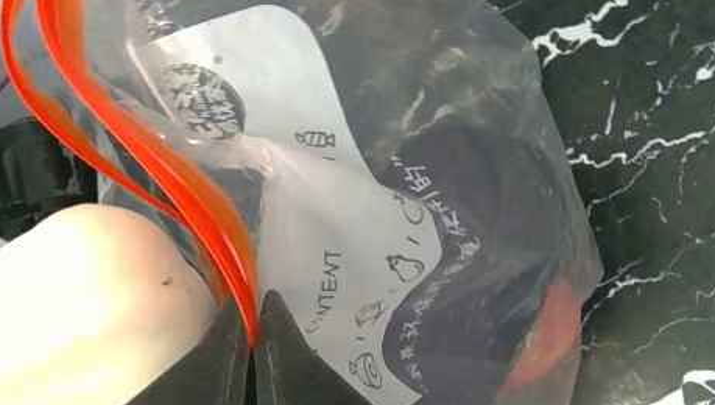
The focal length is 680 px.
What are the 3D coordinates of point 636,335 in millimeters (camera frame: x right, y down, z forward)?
(139, 68, 362)

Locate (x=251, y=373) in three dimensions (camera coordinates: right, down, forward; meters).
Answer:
(-0.016, 0.025, 0.099)

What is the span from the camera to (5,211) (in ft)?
1.342

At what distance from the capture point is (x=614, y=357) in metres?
0.366

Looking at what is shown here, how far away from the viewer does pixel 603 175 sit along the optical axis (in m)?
0.370

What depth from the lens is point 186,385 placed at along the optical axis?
0.291 ft

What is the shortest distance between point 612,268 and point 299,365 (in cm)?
30.1

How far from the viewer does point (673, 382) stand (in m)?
0.353

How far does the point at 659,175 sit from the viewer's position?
357 mm

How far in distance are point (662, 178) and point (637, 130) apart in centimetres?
2.7

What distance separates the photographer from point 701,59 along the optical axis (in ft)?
1.145

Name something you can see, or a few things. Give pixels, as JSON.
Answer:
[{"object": "red-orange zipper", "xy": [116, 134]}, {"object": "clear bag", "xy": [412, 117]}, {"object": "eggplant", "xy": [472, 259]}]

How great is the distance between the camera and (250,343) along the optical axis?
0.368 ft

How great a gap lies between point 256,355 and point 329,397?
21 millimetres
